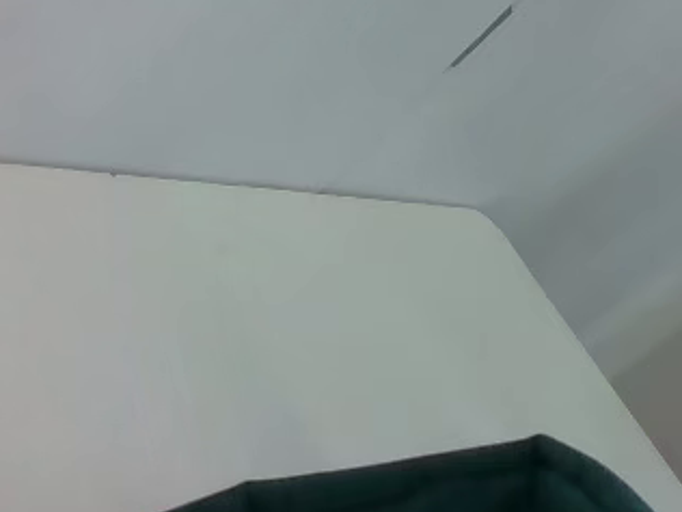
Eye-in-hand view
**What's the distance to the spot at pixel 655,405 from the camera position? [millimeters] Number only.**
1635

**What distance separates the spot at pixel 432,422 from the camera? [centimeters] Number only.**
66.2

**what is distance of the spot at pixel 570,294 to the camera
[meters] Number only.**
1.230

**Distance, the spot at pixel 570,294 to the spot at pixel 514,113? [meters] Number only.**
0.474

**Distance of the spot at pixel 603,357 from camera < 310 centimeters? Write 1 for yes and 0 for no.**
1

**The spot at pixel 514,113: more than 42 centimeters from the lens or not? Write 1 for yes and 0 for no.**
1

